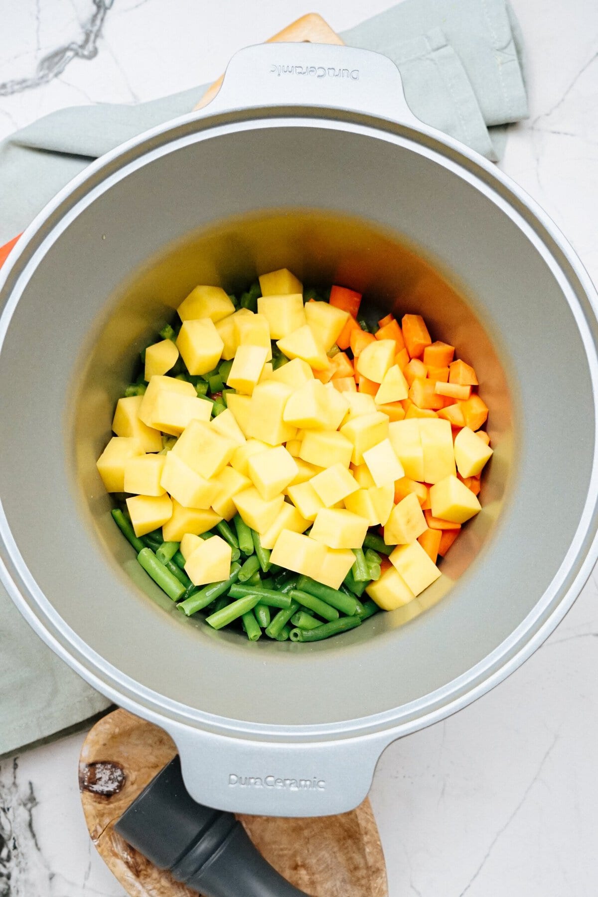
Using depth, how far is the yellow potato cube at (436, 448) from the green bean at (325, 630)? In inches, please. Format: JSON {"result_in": 3.8}
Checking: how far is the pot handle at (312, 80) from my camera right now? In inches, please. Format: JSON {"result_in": 14.6}
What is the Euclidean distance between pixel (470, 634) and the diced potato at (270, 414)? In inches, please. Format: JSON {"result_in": 5.1}
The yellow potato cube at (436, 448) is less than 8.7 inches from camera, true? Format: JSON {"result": false}
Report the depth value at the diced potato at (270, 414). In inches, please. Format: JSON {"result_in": 16.3}
